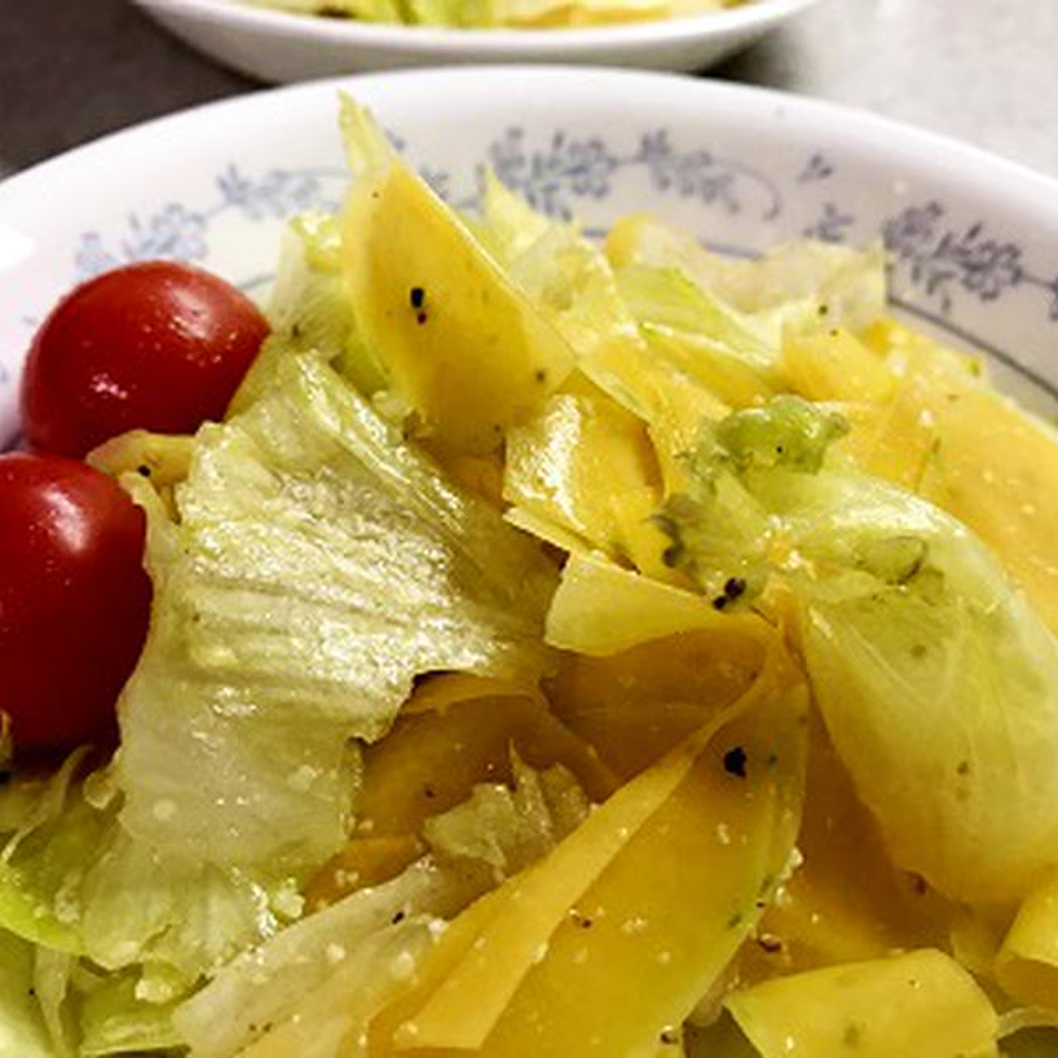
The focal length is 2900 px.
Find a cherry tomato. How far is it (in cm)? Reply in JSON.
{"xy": [138, 356], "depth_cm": 30.5}
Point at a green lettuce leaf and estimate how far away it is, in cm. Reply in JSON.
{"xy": [305, 624], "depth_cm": 26.9}
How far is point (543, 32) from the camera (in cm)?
38.0
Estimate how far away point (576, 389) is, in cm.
28.7
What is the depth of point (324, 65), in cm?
38.2
